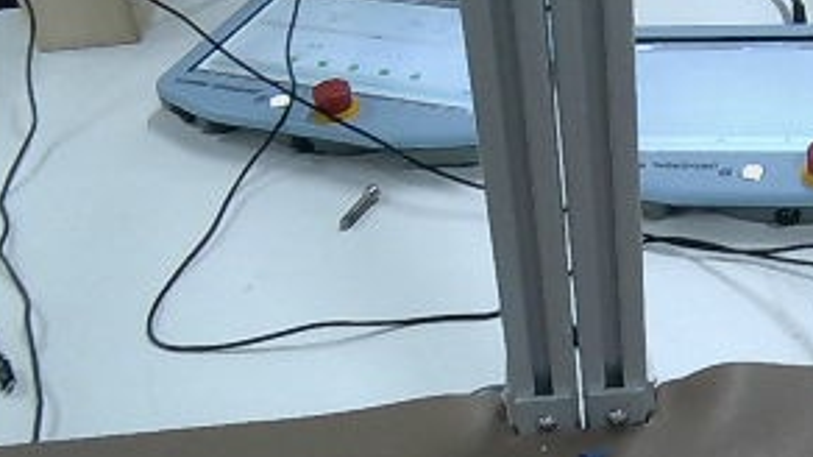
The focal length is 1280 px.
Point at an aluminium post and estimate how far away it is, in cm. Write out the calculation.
Pixel: (558, 107)
Edge pixels: (472, 88), (633, 77)
Apparent size = √((633 − 472)² + (88 − 77)²) = 161 px
True size ≈ 6.0 cm
Distance from the camera = focal length × true size ÷ apparent size = 1280 × 6.0 ÷ 161 = 47.7 cm
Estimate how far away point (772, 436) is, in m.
0.591
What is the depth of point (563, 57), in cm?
47.0
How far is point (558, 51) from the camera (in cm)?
46.9
